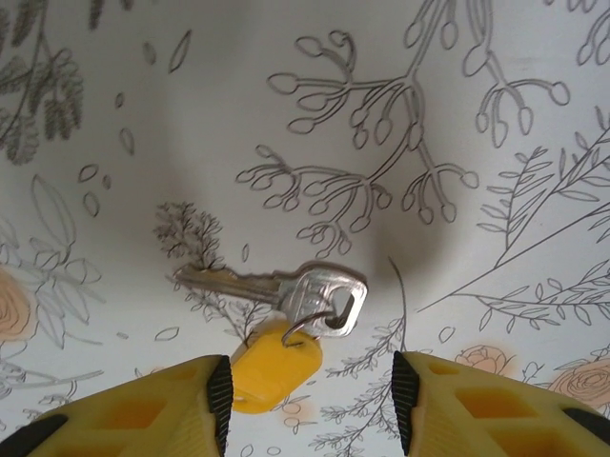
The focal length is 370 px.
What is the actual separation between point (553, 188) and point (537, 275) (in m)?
0.027

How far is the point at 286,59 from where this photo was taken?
0.074 m

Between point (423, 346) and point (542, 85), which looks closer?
point (542, 85)

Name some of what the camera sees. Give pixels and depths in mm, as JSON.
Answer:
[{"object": "key", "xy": [319, 290], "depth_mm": 105}]

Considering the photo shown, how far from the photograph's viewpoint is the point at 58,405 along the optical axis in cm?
14.1

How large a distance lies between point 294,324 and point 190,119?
0.064 m

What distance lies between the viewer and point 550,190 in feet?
0.285

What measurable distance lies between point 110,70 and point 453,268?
0.308 feet

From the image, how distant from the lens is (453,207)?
3.54 inches

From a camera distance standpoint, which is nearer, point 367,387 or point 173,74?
point 173,74

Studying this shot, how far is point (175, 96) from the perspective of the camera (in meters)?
0.079

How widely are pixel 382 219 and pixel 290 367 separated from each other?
6.0cm

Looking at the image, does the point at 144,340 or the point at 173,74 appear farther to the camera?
the point at 144,340

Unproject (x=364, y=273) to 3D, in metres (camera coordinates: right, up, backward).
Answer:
(0.015, -0.012, -0.102)

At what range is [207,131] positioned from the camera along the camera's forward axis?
83mm

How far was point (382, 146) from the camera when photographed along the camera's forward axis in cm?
8.3

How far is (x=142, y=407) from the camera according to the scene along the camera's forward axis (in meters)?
0.072

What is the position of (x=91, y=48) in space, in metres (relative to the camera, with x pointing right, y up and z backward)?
(-0.043, 0.036, -0.074)
